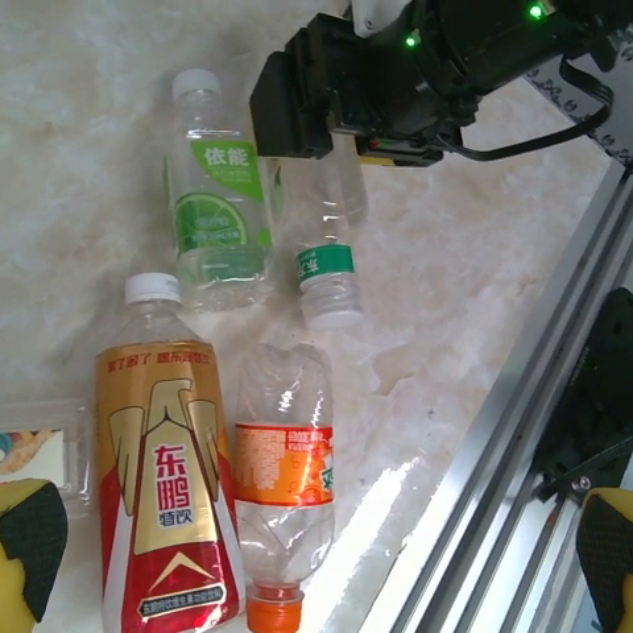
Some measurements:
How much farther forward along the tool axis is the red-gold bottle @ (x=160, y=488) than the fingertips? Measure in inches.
Approx. 4.4in.
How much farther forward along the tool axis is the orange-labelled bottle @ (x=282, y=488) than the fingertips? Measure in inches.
Approx. 5.4in.
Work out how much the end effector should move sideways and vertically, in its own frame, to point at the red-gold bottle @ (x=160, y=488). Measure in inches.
Left: 2.9in; down: 4.1in.
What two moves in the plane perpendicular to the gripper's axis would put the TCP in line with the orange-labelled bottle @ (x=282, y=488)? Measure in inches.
Left: 0.8in; down: 5.0in.
